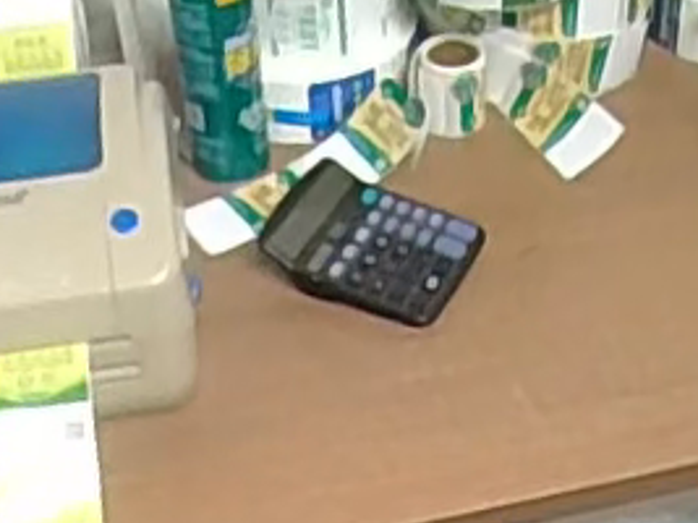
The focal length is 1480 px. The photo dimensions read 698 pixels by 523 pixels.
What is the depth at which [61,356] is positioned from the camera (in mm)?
953

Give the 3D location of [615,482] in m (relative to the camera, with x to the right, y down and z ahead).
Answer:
(0.179, 0.148, 0.986)

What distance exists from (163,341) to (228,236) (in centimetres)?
21.7

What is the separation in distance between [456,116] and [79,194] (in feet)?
1.304

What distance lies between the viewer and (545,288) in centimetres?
114.9

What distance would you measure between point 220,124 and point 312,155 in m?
0.083

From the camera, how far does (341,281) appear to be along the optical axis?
1.105 meters

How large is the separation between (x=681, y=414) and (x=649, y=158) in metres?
0.334

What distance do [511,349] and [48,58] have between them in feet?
1.393

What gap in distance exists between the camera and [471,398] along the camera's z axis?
3.349 ft

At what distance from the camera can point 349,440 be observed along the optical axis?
1.009 metres

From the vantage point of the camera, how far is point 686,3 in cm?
133.9

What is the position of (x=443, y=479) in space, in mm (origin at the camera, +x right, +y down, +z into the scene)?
(63, 146, 990)

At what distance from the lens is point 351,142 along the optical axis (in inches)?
49.43

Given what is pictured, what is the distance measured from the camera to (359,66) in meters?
1.263

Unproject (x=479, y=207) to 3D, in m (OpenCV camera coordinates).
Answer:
(0.108, -0.044, 1.215)

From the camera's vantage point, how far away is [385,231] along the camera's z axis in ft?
3.720

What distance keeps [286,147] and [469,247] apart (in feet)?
0.682
